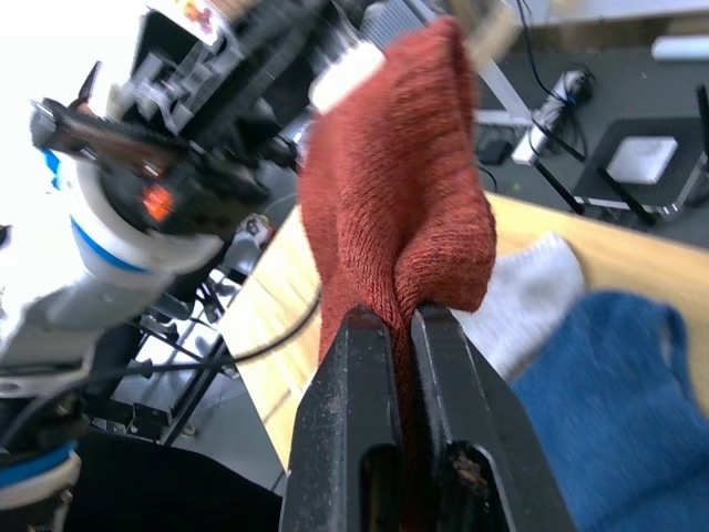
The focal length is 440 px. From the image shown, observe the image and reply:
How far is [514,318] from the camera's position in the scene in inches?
11.56

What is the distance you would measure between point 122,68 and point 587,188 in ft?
3.386

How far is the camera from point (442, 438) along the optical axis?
0.060 metres

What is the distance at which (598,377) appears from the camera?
0.244m

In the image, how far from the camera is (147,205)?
0.522 ft

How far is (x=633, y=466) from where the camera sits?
21.5 cm

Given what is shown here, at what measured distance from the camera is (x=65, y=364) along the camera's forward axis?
0.224 metres

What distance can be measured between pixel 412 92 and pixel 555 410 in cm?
22.1

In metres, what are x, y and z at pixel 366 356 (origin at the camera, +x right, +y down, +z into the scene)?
(0.002, 0.015, 0.072)

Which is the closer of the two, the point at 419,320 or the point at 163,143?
the point at 419,320

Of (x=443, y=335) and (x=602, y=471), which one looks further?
(x=602, y=471)

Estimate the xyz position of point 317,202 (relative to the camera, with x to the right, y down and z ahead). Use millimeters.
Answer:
(-10, -16, 109)

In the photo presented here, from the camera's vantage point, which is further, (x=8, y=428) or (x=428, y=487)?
(x=8, y=428)

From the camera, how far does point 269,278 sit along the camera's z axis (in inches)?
24.31

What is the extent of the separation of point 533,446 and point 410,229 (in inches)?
2.07

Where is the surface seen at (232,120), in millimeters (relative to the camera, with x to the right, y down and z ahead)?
(-39, -45, 135)

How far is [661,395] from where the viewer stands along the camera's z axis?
0.220 m

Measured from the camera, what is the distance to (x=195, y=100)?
5.15 inches

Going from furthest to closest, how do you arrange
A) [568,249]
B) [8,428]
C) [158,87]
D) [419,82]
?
[568,249], [8,428], [158,87], [419,82]

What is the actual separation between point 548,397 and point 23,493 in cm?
29.2

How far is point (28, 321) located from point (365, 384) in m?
0.195

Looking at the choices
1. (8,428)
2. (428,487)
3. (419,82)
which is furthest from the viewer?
(8,428)

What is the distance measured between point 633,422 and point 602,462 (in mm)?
26
